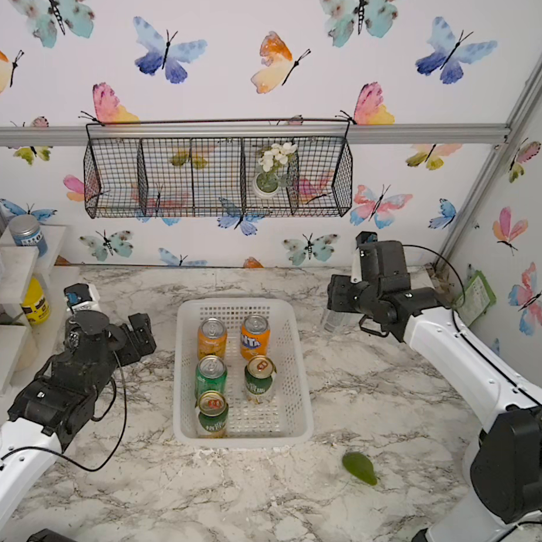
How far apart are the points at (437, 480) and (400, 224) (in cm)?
62.7
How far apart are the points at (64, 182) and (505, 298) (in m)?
1.06
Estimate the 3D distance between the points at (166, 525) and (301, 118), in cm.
87.3
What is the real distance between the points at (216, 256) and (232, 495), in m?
0.63
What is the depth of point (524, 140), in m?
0.94
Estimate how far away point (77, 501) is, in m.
0.84
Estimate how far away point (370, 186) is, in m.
1.08
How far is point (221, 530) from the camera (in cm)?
81.1
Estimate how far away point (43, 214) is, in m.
1.14
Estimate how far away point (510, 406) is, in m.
0.47
